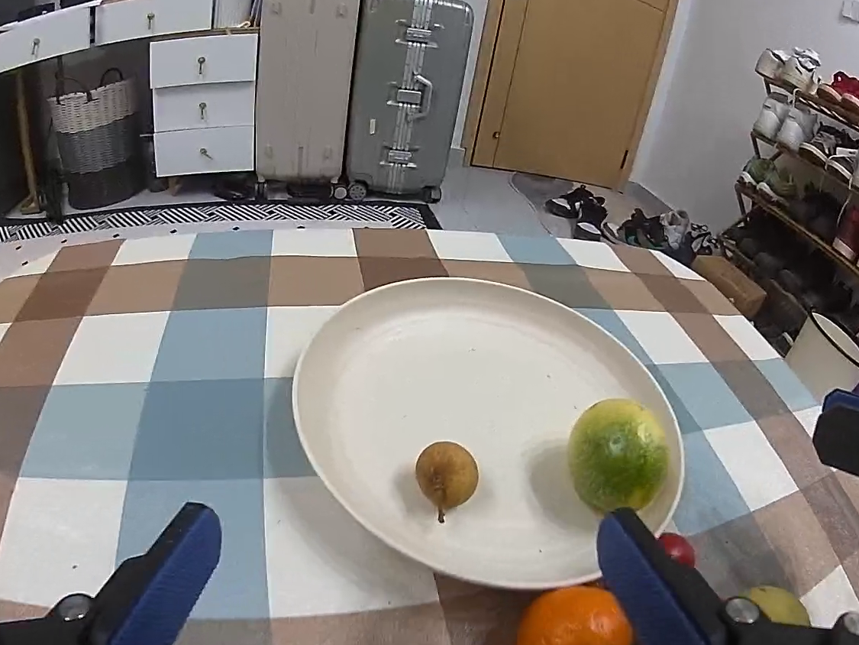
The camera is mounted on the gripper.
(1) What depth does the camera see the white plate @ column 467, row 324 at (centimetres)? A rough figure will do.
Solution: That's 29cm.
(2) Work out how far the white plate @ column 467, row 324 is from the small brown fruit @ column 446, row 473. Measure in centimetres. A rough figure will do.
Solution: About 13cm, straight-line.
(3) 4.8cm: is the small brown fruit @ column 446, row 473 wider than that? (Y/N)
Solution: N
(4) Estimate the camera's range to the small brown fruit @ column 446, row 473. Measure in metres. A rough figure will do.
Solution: Somewhere near 0.18m.
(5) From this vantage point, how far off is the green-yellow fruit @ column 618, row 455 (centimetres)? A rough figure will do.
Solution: About 18cm from the camera.
